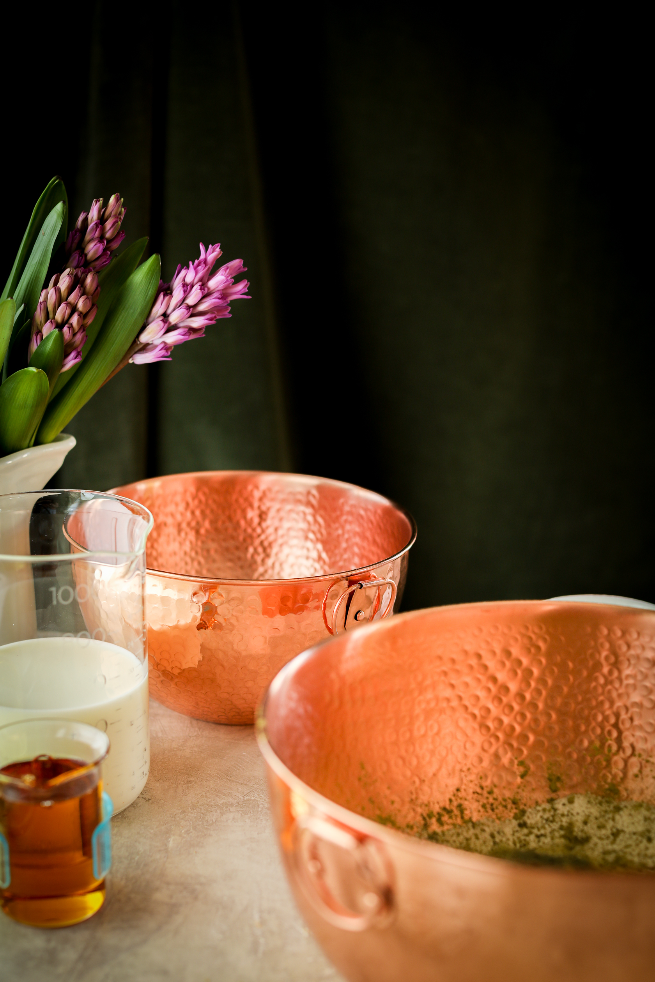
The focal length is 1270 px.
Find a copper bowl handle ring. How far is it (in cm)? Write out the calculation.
Location: (363, 864)
Opposite edges: (296, 818), (385, 926)
Span in the image = √((385 − 296)² + (926 − 818)²) = 140 px
True span ≈ 7.0 cm
Depth = focal length × true span ÷ span in the image = 1270 × 7.0 ÷ 140 = 63.5 cm
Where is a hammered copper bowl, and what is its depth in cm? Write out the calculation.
Location: (258, 580)
Opposite edges: (149, 644), (391, 503)
Span in the image = √((391 − 149)² + (644 − 503)²) = 280 px
True span ≈ 21.0 cm
Depth = focal length × true span ÷ span in the image = 1270 × 21.0 ÷ 280 = 95.2 cm
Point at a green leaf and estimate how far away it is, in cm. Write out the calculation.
Location: (105, 347)
Opposite edges: (44, 441), (160, 262)
Span in the image = √((160 − 44)² + (441 − 262)²) = 213 px
True span ≈ 15.7 cm
Depth = focal length × true span ÷ span in the image = 1270 × 15.7 ÷ 213 = 93.6 cm
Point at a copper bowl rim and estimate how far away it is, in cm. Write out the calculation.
Location: (290, 580)
Opposite edges: (110, 491), (413, 538)
Span in the image = √((413 − 110)² + (538 − 491)²) = 307 px
True span ≈ 21.9 cm
Depth = focal length × true span ÷ span in the image = 1270 × 21.9 ÷ 307 = 90.6 cm
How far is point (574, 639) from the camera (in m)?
0.877
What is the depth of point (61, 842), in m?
0.742
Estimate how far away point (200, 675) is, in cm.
91.7
